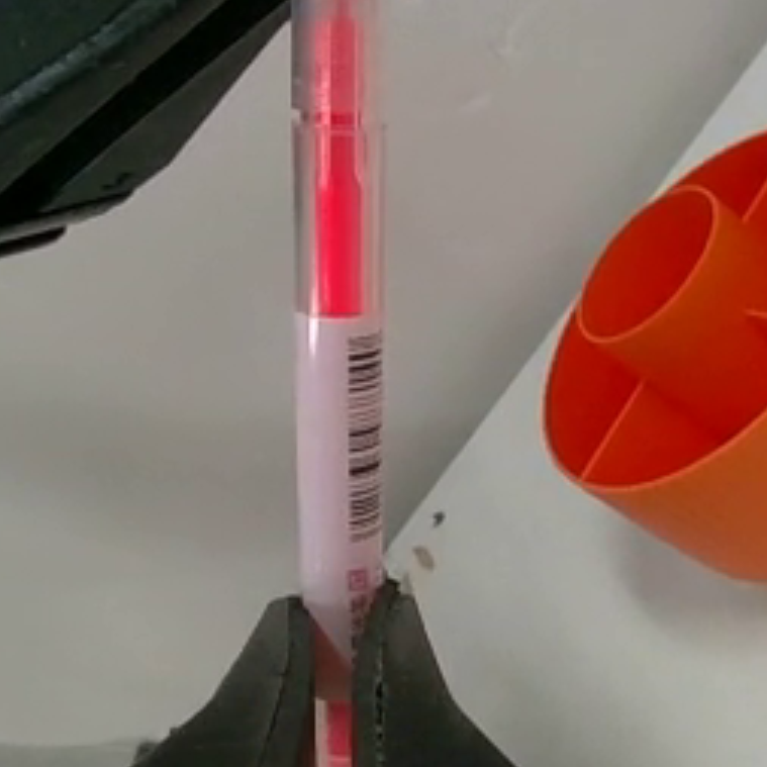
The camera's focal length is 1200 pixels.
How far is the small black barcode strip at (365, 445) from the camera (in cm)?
14.4
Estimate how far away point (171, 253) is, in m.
0.67
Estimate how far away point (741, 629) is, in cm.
45.1
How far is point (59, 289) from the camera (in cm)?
65.8
